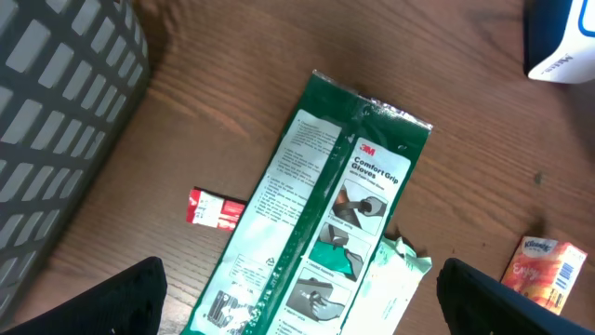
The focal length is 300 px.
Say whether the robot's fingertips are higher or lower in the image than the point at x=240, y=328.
Higher.
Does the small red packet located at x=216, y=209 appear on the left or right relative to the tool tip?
Left.
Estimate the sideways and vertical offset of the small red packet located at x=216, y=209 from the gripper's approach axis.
Left by 0.086 m and down by 0.102 m.
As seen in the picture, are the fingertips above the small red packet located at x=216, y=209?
No.
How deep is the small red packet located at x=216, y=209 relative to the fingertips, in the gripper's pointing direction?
Approximately 0.188 m.
